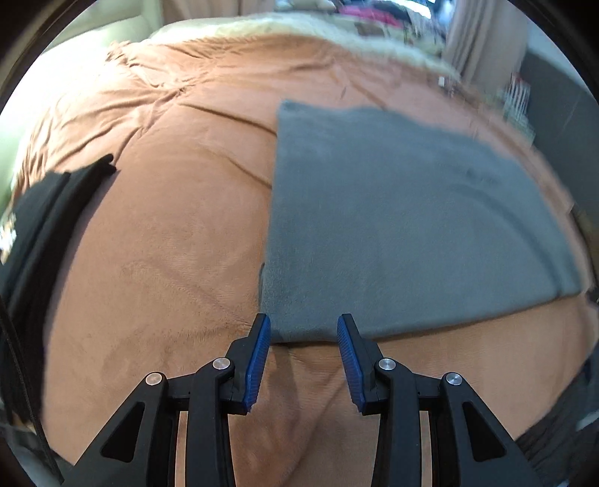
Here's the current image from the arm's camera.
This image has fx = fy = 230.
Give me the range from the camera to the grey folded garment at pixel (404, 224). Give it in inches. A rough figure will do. 7
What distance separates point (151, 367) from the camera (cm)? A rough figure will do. 11
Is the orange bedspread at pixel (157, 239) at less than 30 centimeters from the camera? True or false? true
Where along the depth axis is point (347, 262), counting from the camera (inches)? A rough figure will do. 6
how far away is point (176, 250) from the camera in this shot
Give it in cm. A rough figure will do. 16
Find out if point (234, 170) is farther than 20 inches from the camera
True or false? false
